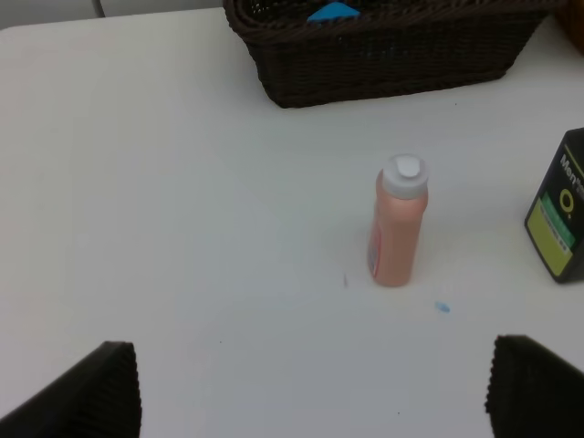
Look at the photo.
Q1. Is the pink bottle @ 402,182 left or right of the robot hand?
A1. Right.

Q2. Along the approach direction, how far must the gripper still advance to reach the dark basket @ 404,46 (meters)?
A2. 0.432 m.

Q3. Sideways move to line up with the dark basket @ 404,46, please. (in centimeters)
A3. 9.8 cm right.

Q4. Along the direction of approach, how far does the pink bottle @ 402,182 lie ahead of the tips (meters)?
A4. 0.221 m.

